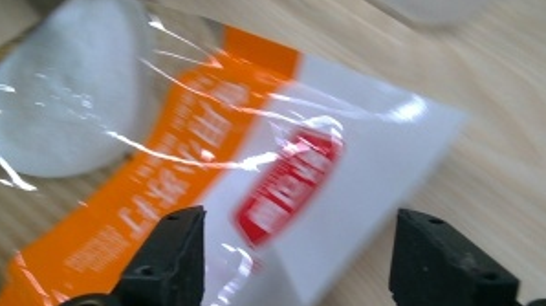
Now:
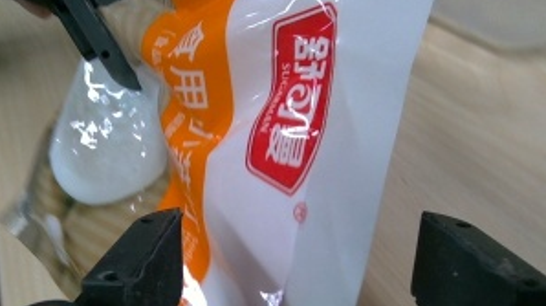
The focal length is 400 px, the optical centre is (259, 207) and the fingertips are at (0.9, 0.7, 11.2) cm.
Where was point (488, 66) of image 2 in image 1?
[405, 39]
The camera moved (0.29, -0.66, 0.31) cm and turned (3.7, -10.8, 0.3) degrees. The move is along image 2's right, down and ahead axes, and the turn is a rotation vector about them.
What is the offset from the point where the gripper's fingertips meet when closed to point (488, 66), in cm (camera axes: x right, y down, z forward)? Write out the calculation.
Match in image 1: (405, 39)
Lens distortion: small
With the camera's turn undone = (405, 39) rotated by (-3.7, 10.8, -0.3) degrees = (492, 54)
Shift in y = 54 − 66 = -12 px
Pixels from centre = 54 − 207 = -153 px
Depth = (focal length × move down − pixels from centre × move ahead) ÷ shift = (400 × (-0.66) − (-153) × 0.31) ÷ (-12) = (-264 − (-47.43)) ÷ (-12) = -216.57 ÷ (-12) = 18.0 cm
Right of the camera = (x − centre x) × depth ÷ focal length = (488 − 259) × 18.0 ÷ 400 = 10.3 cm
Down from the camera = (y − centre y) × depth ÷ focal length = (66 − 207) × 18.0 ÷ 400 = -6.3 cm
Offset = (right, down, depth) − fingertips = (10.3, -6.3, 18.0) − (0.9, 0.7, 11.2) = (9.4, -7.0, 6.8) cm
Between the fingers? no
